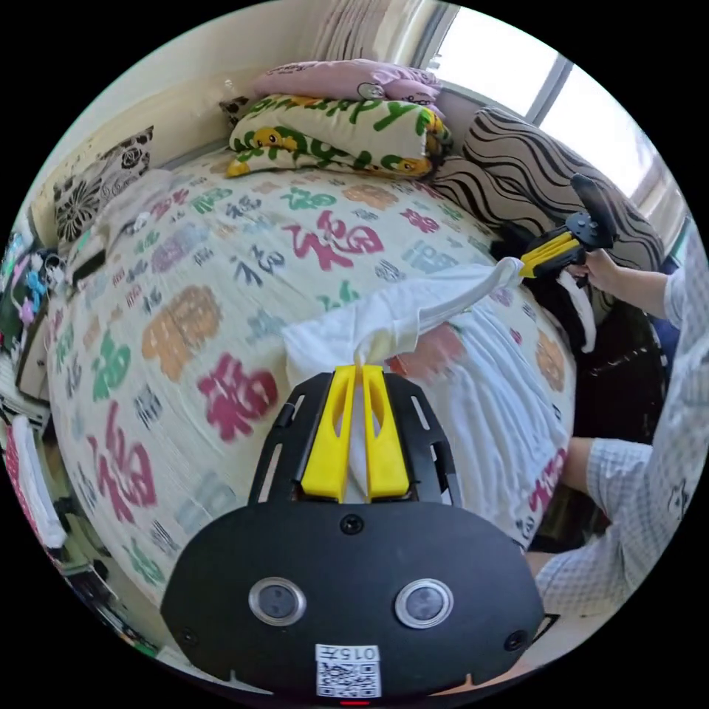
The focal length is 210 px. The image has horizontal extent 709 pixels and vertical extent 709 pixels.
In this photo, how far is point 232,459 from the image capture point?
25.1 cm

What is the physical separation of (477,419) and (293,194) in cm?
75.0

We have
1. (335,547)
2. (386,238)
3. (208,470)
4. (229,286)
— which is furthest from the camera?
(386,238)

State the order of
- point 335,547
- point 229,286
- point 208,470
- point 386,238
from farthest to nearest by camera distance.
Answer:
point 386,238 → point 229,286 → point 208,470 → point 335,547

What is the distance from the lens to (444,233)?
1.791ft

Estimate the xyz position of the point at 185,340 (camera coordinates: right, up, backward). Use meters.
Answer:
(-0.310, 0.040, -0.295)

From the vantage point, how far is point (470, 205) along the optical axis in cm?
65.1

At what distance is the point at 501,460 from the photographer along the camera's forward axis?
1.018 ft

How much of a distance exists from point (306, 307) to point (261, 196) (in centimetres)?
46.4

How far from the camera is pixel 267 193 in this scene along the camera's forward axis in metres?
0.47

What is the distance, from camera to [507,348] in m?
0.40

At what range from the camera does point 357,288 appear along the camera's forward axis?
38.4cm

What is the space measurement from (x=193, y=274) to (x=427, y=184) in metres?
0.97

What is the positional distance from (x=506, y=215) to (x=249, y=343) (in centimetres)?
101.9

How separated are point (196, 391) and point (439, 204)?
0.95 metres

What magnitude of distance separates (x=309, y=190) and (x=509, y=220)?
31.01 inches

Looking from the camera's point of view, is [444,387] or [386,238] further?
[386,238]

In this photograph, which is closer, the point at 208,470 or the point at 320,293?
the point at 208,470

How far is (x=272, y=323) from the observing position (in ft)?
1.09

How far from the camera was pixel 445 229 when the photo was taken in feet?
1.84

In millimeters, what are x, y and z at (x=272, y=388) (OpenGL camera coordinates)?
(-130, -39, -299)

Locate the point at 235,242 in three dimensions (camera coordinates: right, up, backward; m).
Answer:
(-0.285, 0.277, -0.382)

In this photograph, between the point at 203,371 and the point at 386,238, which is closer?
the point at 203,371
